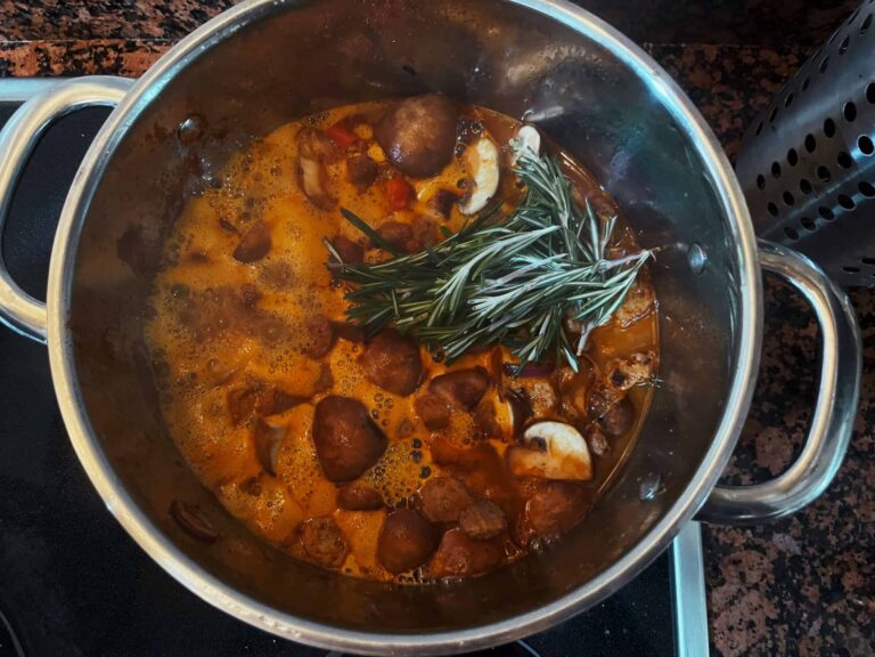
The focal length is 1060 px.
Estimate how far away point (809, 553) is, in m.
0.49
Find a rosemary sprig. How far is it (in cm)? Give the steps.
Pixel: (501, 276)
Edges: (349, 301), (649, 251)
Apparent size = √((649 − 349)² + (301 − 251)²) = 304 px
True size ≈ 13.5 cm
Depth = focal length × true size / apparent size = 1060 × 13.5 / 304 = 47.1 cm
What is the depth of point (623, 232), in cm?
50.9
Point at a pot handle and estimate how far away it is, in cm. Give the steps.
Pixel: (825, 406)
Edges: (777, 518), (834, 283)
Apparent size = √((834 − 777)² + (518 − 283)²) = 242 px
True size ≈ 9.3 cm
Depth = focal length × true size / apparent size = 1060 × 9.3 / 242 = 40.7 cm
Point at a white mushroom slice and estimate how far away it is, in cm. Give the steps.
Pixel: (550, 453)
Edges: (507, 452), (588, 454)
Apparent size = √((588 − 507)² + (454 − 452)²) = 81 px
True size ≈ 3.7 cm
Depth = focal length × true size / apparent size = 1060 × 3.7 / 81 = 48.4 cm
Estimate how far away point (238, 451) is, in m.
0.48
